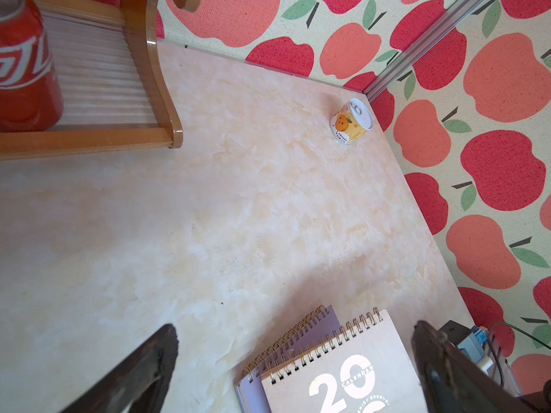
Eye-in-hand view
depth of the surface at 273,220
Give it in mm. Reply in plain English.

The depth is 343 mm.

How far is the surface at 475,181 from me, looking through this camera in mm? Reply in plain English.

Estimated at 566 mm.

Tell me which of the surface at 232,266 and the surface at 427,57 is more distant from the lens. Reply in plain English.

The surface at 427,57 is more distant.

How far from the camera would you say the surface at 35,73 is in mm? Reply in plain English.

It's roughly 177 mm from the lens.

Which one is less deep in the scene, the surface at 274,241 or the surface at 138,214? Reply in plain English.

Should be the surface at 138,214.

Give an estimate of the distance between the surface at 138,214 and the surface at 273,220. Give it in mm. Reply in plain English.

Around 167 mm.

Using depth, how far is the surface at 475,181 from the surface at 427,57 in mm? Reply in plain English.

About 346 mm.

